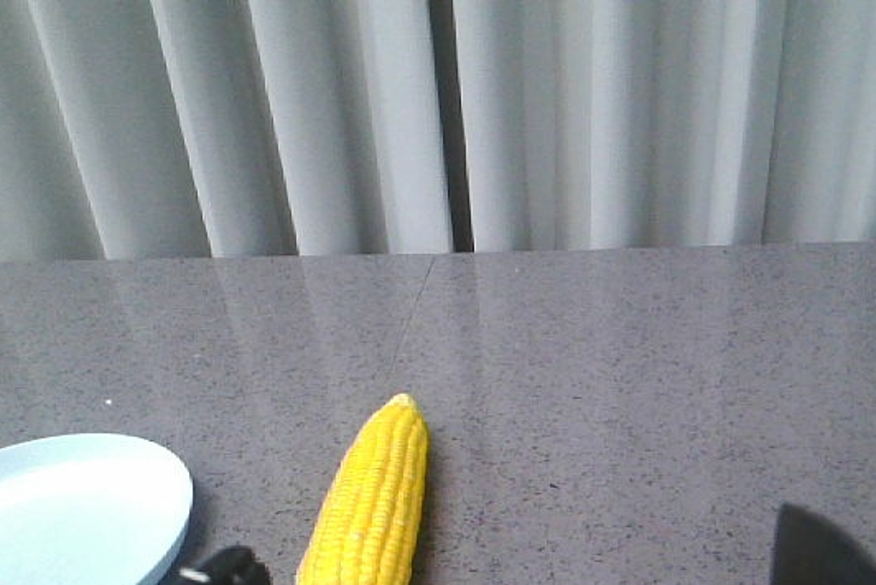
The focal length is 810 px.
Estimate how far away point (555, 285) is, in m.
0.707
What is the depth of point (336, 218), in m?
0.798
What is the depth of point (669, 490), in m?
0.457
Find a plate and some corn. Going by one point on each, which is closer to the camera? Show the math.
Plate: pixel (89, 510), depth ≈ 46.2 cm
Corn: pixel (353, 577), depth ≈ 35.1 cm
Depths: 35.1 < 46.2
Closer: corn
